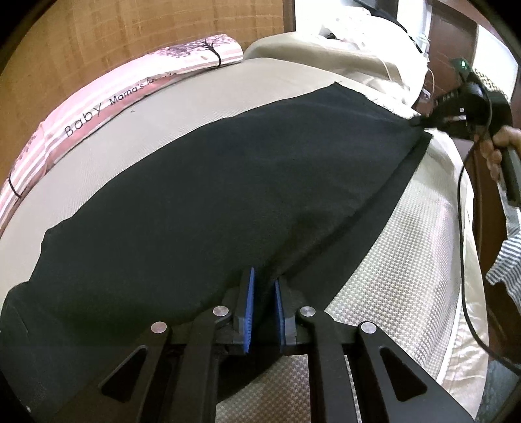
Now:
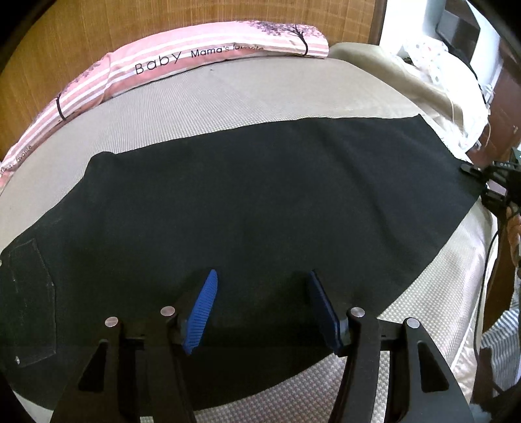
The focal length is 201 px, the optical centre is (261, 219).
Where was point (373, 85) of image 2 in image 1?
[293, 71]
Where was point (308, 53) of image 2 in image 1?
[222, 62]
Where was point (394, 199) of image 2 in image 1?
[322, 177]
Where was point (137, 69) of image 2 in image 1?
[67, 132]
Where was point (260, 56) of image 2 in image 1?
[177, 82]
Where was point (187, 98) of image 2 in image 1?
[113, 146]
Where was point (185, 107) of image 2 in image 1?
[112, 157]
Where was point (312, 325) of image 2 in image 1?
hidden
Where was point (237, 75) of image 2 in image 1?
[156, 108]
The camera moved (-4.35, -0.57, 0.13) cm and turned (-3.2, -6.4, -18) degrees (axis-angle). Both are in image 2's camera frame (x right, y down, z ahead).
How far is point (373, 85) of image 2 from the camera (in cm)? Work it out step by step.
Match in image 1: (293, 71)
Lens distortion: too large to triangulate
Depth ≈ 34.7 cm
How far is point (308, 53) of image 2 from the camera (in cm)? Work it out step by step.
Match in image 1: (222, 62)
Lens distortion: too large to triangulate
Depth ≈ 37.3 cm
